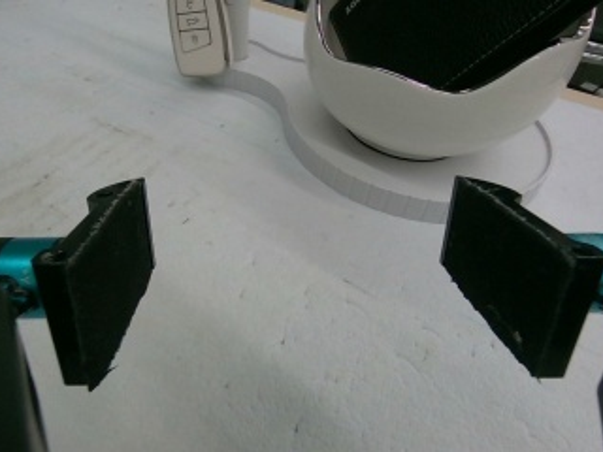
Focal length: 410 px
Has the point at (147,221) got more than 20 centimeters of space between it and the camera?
No
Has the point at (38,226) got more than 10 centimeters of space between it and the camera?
Yes
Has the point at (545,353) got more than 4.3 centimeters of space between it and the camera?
Yes
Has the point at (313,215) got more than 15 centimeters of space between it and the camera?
Yes
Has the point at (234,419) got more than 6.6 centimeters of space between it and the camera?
Yes
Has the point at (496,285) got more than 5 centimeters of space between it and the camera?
Yes
